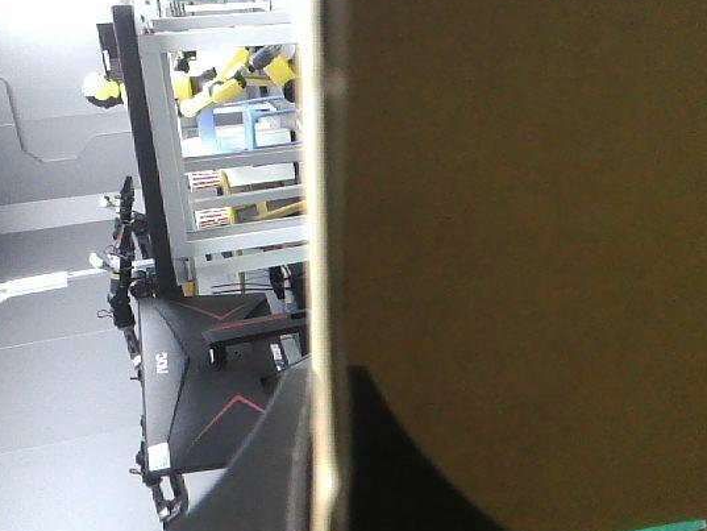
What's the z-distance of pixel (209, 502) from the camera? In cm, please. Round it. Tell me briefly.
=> Pixel (209, 502) appears at a camera distance of 8cm.
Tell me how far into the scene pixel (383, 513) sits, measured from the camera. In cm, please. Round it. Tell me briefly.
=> Pixel (383, 513) appears at a camera distance of 7cm.
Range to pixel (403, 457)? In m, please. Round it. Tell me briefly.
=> Looking through the camera, pixel (403, 457) is about 0.09m away.
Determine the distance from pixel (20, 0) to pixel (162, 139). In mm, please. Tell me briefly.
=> Measured point to point, pixel (20, 0) and pixel (162, 139) are 3920mm apart.
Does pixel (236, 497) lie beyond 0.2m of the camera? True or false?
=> False
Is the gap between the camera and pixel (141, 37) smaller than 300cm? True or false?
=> True
